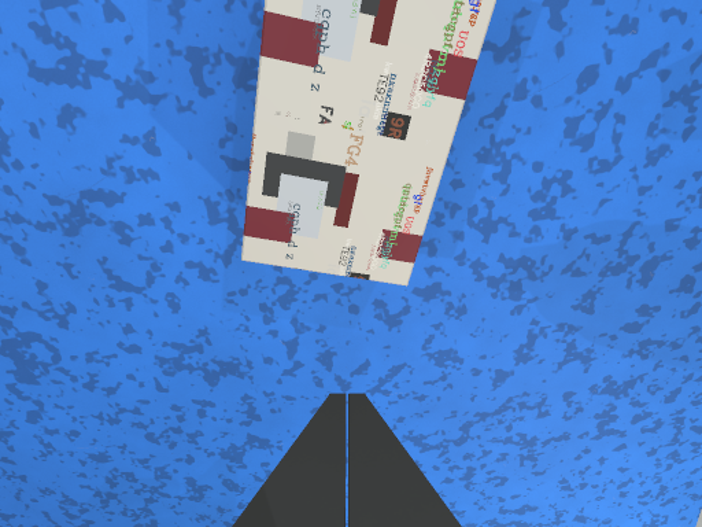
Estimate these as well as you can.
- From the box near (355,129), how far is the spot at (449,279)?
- About 12.6cm
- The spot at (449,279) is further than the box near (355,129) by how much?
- About 9.2cm
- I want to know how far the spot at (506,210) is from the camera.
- About 24.4cm
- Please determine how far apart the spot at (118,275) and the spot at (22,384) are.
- About 12.0cm
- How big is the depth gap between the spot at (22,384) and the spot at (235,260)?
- About 4.0cm
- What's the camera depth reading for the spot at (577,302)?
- About 27.7cm
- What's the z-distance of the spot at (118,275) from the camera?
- About 25.4cm
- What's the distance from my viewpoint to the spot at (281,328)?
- About 27.8cm
